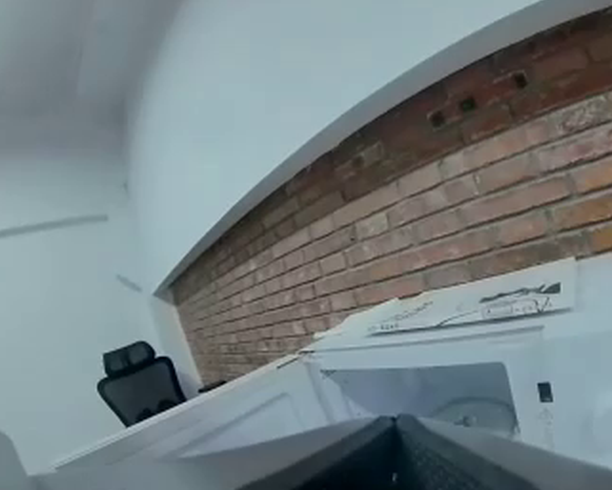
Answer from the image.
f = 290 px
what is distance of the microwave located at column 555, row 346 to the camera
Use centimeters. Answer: 14.2
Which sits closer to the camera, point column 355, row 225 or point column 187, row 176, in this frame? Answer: point column 355, row 225
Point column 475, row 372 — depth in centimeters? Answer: 43.1
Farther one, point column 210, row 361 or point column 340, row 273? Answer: point column 210, row 361
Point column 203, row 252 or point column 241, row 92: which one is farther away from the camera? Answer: point column 203, row 252
